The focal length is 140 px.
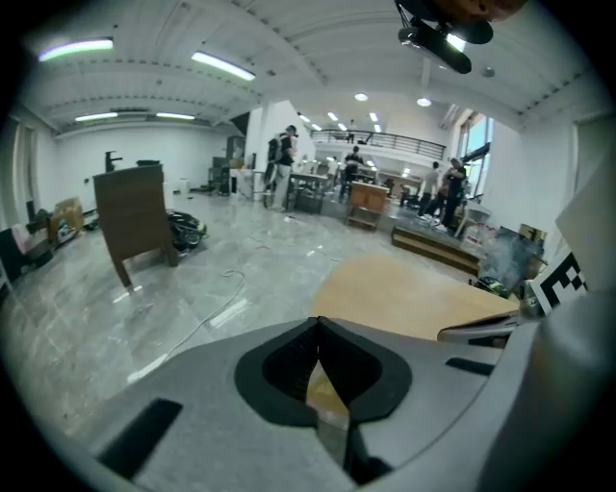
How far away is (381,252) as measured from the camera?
5.644ft

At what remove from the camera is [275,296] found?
0.86 m

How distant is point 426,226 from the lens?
247.9 centimetres

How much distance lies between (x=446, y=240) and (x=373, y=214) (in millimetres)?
1374

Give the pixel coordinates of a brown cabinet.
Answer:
(134, 218)

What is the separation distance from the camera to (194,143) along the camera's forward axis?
366.9 cm

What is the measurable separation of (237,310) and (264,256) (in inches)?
24.14

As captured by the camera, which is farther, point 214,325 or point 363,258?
point 214,325

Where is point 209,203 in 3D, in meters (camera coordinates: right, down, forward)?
(-2.407, -1.008, 2.841)

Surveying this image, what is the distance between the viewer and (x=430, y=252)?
1760 mm

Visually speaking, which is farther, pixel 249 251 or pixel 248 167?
pixel 248 167

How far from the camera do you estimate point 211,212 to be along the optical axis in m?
2.21

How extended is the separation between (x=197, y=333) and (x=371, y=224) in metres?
2.59

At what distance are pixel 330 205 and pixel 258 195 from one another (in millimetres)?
1995

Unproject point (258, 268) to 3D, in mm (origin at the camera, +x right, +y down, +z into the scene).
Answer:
(-433, 165, 1074)

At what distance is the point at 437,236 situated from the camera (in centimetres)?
208.9

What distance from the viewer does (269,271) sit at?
1.07 m
